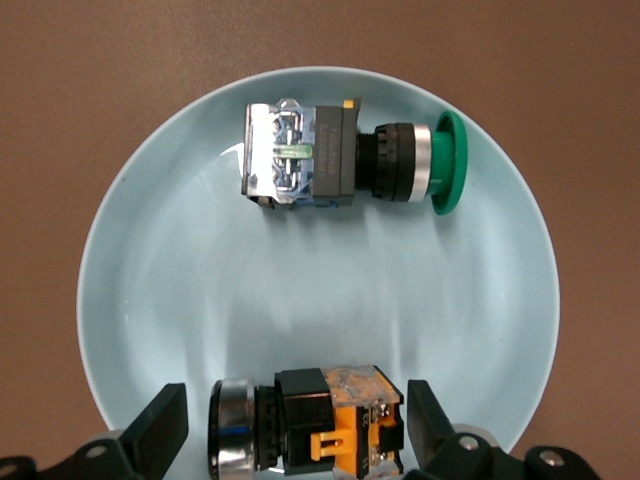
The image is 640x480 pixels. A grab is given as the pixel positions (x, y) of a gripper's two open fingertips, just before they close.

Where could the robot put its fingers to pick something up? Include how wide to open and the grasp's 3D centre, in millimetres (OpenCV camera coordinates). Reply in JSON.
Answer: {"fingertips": [[327, 233], [338, 57]], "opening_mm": 72, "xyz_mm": [4, -41, 158]}

